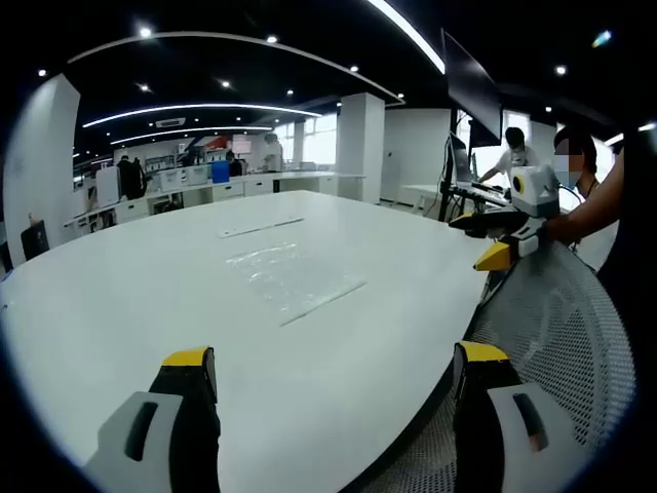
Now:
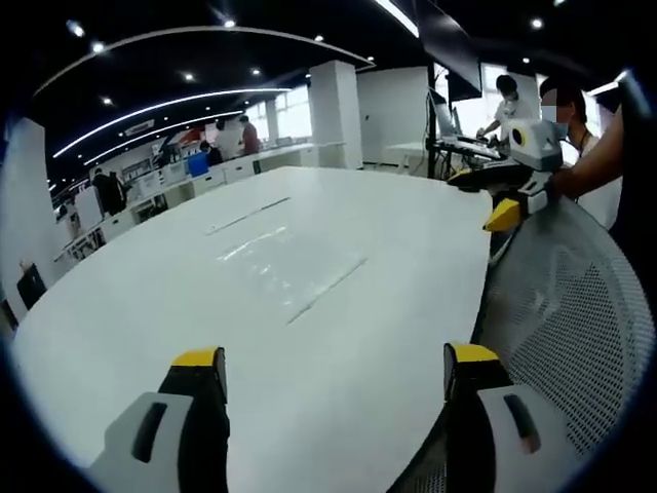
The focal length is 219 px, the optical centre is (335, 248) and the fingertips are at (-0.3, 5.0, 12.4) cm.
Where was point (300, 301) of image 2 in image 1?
[297, 308]
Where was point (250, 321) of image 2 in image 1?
[248, 320]
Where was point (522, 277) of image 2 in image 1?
[510, 317]
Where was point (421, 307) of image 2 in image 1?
[409, 332]
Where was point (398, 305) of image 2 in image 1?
[388, 326]
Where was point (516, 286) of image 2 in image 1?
[502, 323]
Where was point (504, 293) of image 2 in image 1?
[491, 331]
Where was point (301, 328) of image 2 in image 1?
[296, 334]
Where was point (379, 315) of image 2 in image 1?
[369, 332]
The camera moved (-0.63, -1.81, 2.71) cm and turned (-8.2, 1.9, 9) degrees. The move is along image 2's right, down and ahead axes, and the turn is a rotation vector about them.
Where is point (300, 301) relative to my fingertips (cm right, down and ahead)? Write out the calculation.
Match in image 1: (297, 308)
Lens distortion: too large to triangulate
Estimated depth ≈ 28.1 cm
Right of the camera ≈ -4.7 cm
Down from the camera ≈ 6.9 cm
Offset = (right, down, depth) - fingertips = (-4.7, 6.9, 28.1) - (-0.3, 5.0, 12.4) = (-4.4, 1.9, 15.7) cm
If I closed now, would that point be between the fingertips? no
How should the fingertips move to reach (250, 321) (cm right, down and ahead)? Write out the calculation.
Match in image 1: (248, 320)
Lens distortion: small
Corrected for the turn = (248, 320) rotated by (8.2, -1.9, -9) degrees = (253, 300)
Disparity in y = 300 - 321 = -21 px
Pixels from centre = 300 - 248 = 52 px
Depth = (focal length × move down - pixels from centre × move ahead) / disparity = (219 × (-1.81) - 52 × 2.71) / (-21) = (-396.39 - 140.92) / (-21) = -537.31 / (-21) = 25.6 cm
Right of the camera ≈ -10.9 cm
Down from the camera ≈ 9.5 cm
Offset = (right, down, depth) - fingertips = (-10.9, 9.5, 25.6) - (-0.3, 5.0, 12.4) = (-10.6, 4.5, 13.2) cm
If I closed now, would that point be between the fingertips? no
